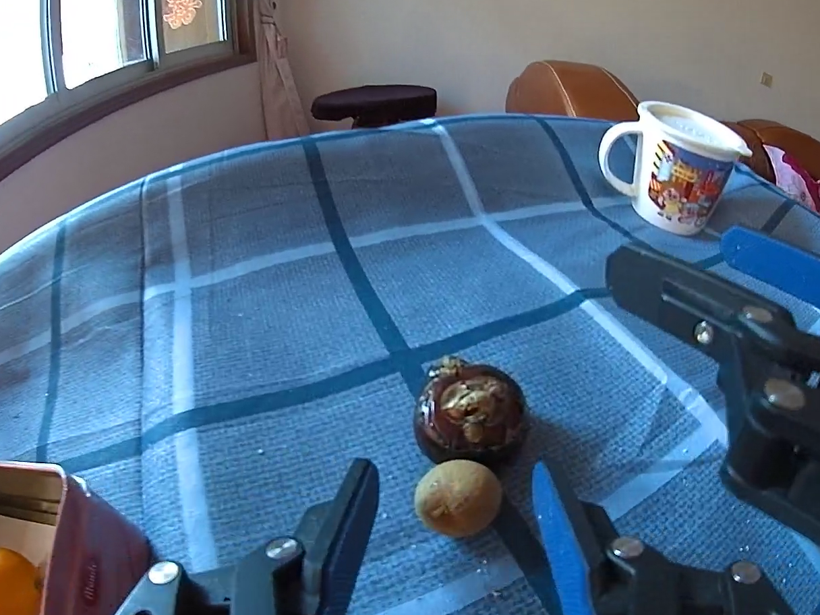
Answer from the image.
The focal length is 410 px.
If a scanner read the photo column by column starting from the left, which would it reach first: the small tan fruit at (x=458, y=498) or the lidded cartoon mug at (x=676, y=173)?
the small tan fruit

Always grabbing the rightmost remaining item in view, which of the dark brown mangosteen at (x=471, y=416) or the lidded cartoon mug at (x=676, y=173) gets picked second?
the dark brown mangosteen

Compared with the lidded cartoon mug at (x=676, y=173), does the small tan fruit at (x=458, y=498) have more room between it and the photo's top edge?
yes

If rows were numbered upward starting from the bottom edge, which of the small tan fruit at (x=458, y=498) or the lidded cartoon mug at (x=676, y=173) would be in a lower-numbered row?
the small tan fruit

